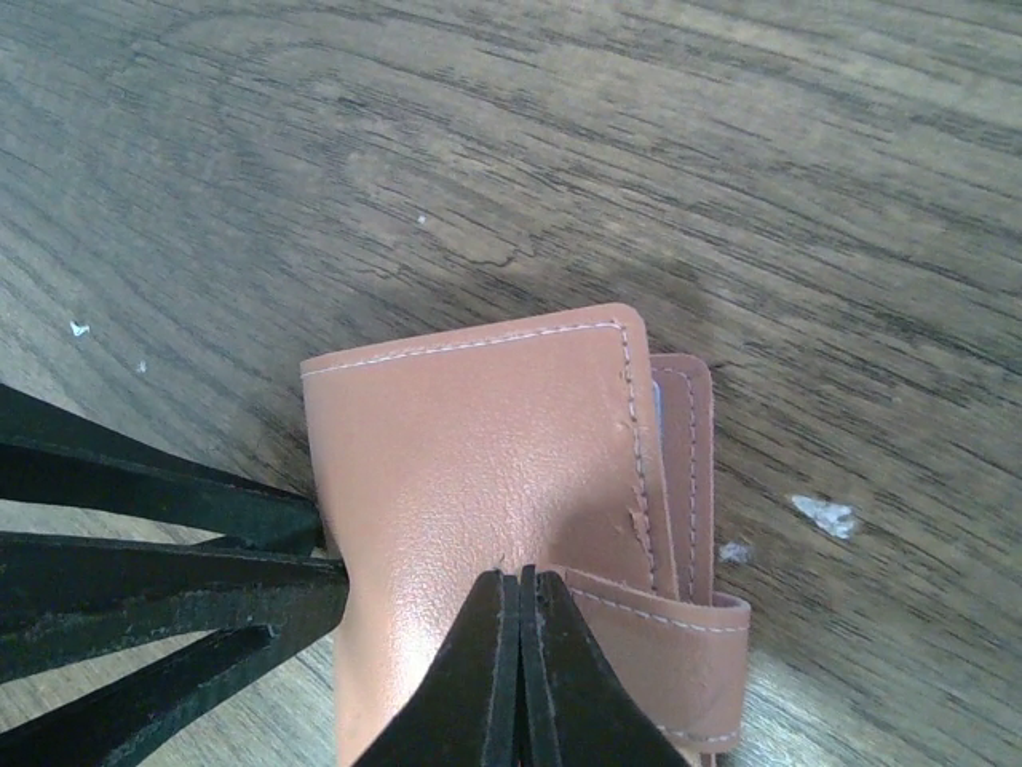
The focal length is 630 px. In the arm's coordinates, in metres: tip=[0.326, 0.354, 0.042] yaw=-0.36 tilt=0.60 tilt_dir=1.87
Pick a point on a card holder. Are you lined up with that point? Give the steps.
Card holder: at (505, 446)
Where the gripper would land if lowered vertically: (536, 594)
Gap right in the image ≈ -0.006 m
Gap up in the image ≈ 0.024 m
Image right, in the arm's axes = (cos(yaw), sin(yaw)) = (cos(-0.36), sin(-0.36)) = (0.936, -0.352)
Image up, in the arm's axes = (-sin(yaw), cos(yaw)) = (0.352, 0.936)
Move = gap right × image right + gap up × image up = -0.006 × (0.936, -0.352) + 0.024 × (0.352, 0.936) = (0.003, 0.025) m
Goal = tip + move = (0.326, 0.354) + (0.003, 0.025) = (0.329, 0.379) m
Length of the move = √(0.003² + 0.025²) = 0.025 m
Lined up (within 0.02 m)? 0.025 ≥ 0.02, so no
